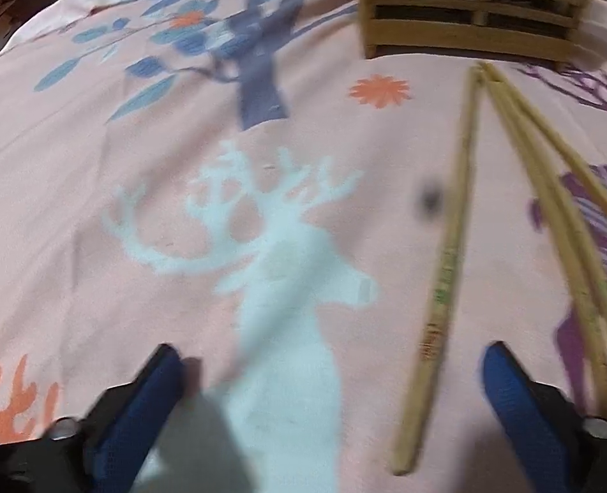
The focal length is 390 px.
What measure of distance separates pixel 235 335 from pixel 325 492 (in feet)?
0.186

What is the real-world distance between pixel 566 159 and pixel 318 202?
0.122 m

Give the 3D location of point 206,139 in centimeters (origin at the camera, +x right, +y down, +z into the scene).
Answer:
(-4.5, -4.9, 17.3)

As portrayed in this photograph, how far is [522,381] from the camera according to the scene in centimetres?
8.2

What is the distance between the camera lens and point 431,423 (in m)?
0.104

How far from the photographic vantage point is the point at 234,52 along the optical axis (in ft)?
0.693

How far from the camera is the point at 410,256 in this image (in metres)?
0.135

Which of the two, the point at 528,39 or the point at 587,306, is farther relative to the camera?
the point at 528,39

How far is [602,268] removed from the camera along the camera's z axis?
121mm

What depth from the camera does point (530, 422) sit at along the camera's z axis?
7.4cm

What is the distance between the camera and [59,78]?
23.3 centimetres

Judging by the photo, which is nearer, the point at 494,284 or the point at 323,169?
the point at 494,284

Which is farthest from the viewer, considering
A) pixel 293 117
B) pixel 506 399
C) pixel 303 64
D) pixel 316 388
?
pixel 303 64

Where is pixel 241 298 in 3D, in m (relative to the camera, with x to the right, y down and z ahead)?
(-0.021, 0.018, 0.130)

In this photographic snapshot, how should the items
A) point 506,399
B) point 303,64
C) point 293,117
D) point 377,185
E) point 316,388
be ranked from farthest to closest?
point 303,64 → point 293,117 → point 377,185 → point 316,388 → point 506,399

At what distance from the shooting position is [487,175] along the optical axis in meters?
0.152

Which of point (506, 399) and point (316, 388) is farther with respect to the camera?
point (316, 388)

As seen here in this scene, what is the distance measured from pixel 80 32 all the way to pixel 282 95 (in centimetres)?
25.9

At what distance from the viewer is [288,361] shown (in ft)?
0.388

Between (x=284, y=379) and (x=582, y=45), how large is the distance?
30.2cm

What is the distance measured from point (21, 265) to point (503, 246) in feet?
0.664

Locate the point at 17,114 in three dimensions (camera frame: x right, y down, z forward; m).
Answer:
(-0.209, -0.093, 0.217)

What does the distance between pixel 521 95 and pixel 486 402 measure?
0.167 meters
